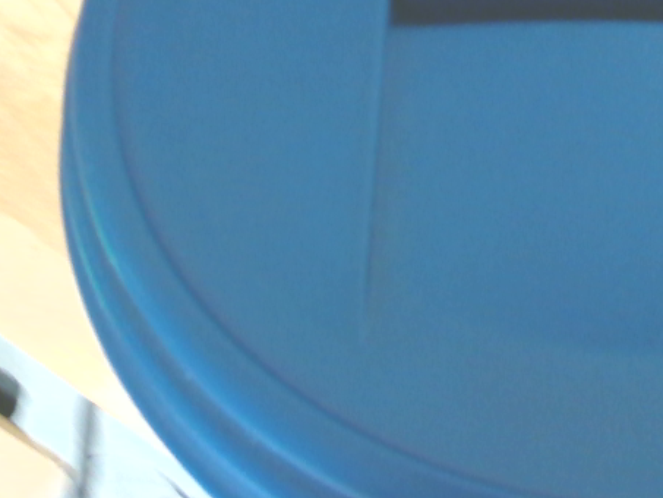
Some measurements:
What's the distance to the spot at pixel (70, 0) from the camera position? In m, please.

0.362 m

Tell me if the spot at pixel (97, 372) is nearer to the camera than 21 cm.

no

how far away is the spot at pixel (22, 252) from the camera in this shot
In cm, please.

40.4 cm

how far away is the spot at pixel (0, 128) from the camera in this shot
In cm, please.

37.9 cm

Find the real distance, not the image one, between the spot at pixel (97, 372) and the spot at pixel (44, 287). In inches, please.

2.0 in

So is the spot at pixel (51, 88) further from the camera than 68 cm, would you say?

no

